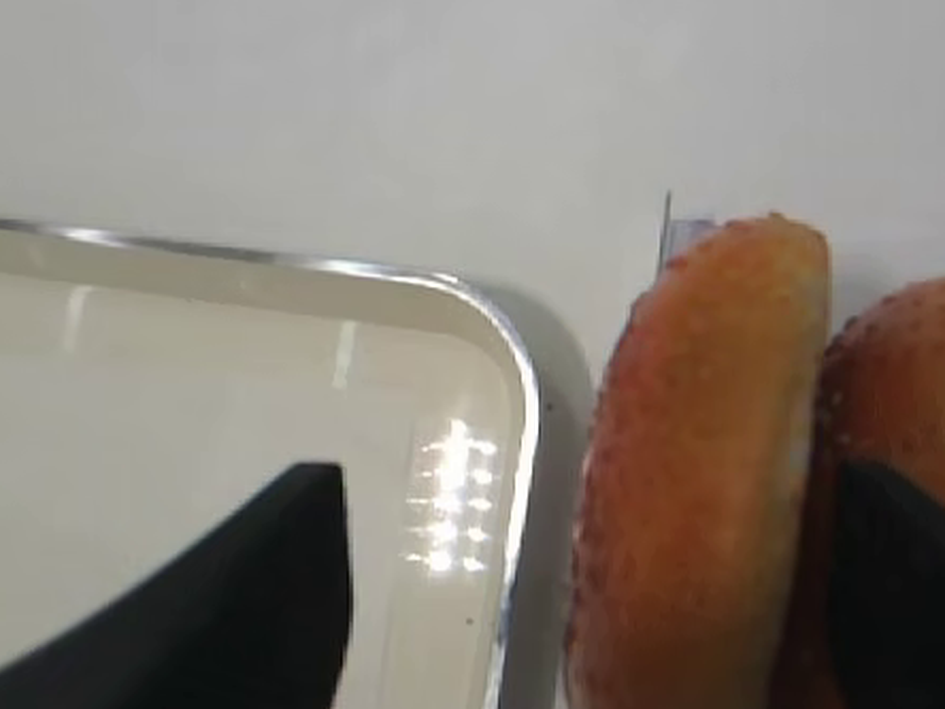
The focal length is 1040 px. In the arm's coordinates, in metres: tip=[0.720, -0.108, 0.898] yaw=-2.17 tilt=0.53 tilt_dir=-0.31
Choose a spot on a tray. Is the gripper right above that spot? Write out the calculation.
Tray: at (284, 499)
Going straight down, the gripper lands at: (593, 526)
Offset right in the image ≈ -0.027 m
Offset up in the image ≈ 0.004 m
Image right, in the arm's axes = (cos(yaw), sin(yaw)) = (cos(-2.17), sin(-2.17)) = (-0.564, -0.826)
Image up, in the arm's axes = (-sin(yaw), cos(yaw)) = (0.826, -0.564)
Move = offset right · image right + offset up · image up = -0.027 · (-0.564, -0.826) + 0.004 · (0.826, -0.564) = (0.019, 0.020) m
New position = tip + move = (0.720, -0.108) + (0.019, 0.020) = (0.739, -0.088) m
Distance to move = √(0.019² + 0.020²) = 0.028 m
Lined up (within 0.02 m)? 0.028 ≥ 0.02, so no
